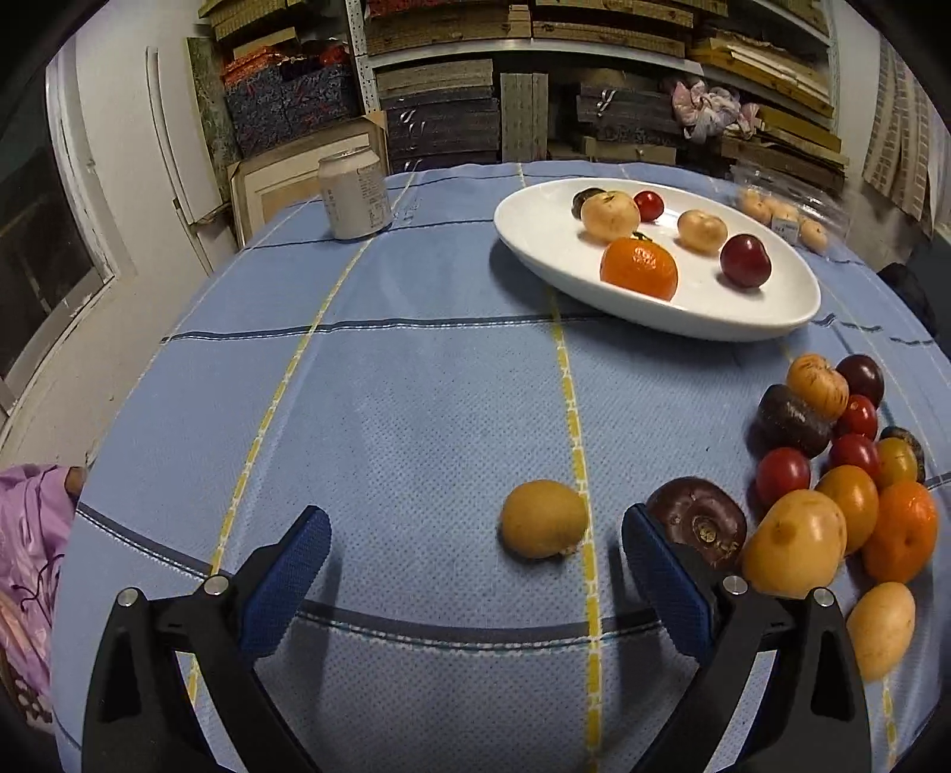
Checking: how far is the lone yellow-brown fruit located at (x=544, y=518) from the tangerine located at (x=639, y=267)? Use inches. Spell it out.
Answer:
Six inches.
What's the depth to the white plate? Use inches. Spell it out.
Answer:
Ten inches.
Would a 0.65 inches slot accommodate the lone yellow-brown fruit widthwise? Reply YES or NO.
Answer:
NO.
